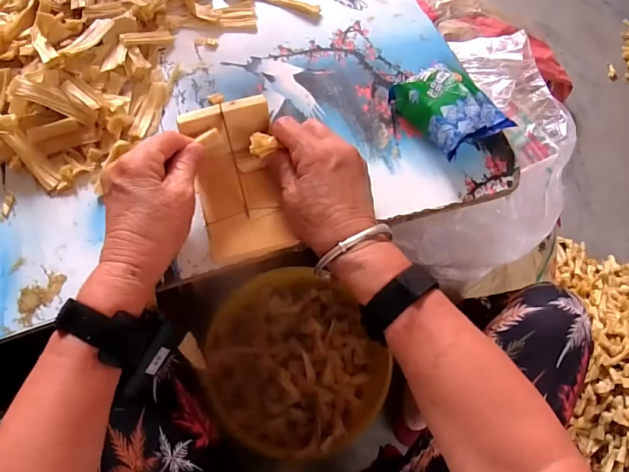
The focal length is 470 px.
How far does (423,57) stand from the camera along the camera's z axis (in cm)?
48.8

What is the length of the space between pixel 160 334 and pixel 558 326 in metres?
0.367

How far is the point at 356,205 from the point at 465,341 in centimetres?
12.6

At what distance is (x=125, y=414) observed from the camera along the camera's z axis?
1.267 ft

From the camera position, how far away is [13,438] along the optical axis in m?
0.216

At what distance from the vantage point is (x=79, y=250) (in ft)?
1.243

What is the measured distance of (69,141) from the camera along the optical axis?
0.403 m

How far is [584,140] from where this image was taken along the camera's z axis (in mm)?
1042

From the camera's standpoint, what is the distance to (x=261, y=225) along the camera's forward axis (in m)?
0.386

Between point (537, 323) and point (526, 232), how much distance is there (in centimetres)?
14.5

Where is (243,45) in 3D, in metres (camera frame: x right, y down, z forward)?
(-0.067, -0.210, 0.476)

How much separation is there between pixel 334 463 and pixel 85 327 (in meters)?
0.594

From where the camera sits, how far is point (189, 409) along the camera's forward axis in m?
0.430

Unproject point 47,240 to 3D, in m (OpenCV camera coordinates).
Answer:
(-0.241, -0.004, 0.381)

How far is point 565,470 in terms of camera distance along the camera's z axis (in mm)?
243

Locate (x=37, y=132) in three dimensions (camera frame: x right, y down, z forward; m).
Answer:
(-0.260, -0.113, 0.392)
